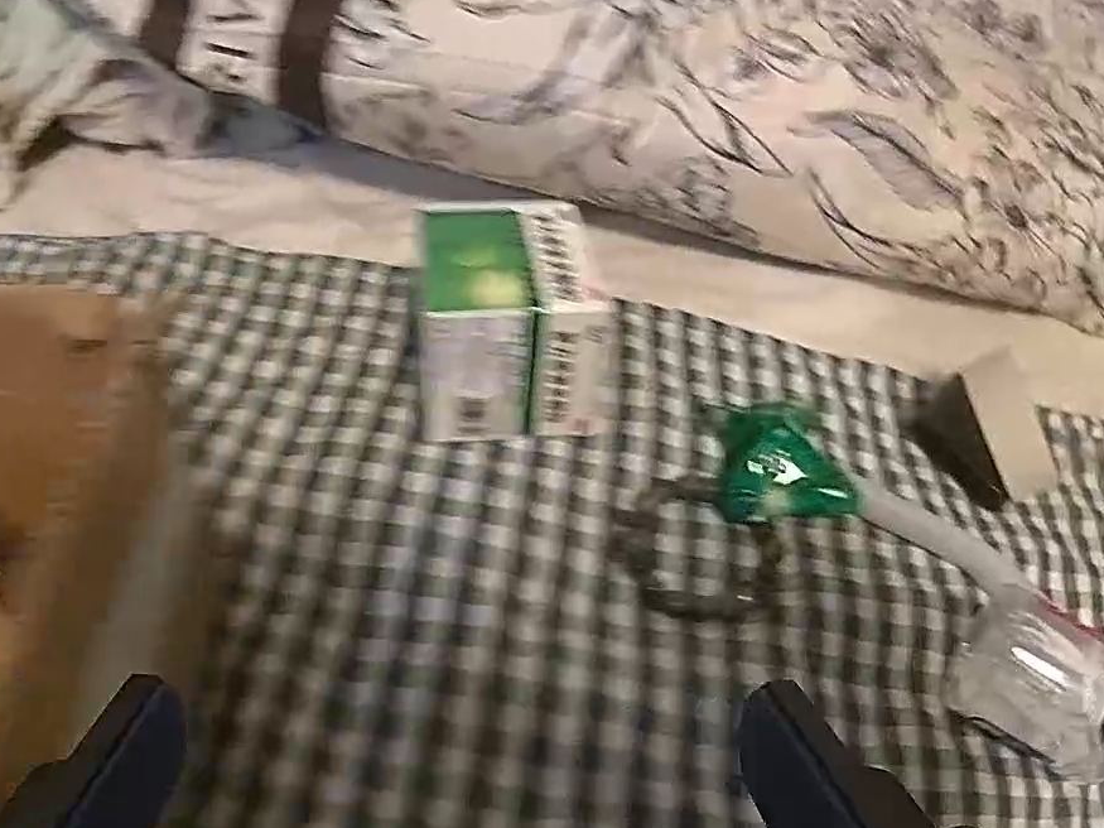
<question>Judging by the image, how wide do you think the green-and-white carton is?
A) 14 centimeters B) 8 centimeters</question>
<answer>B</answer>
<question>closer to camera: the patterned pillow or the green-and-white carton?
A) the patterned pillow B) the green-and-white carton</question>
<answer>B</answer>
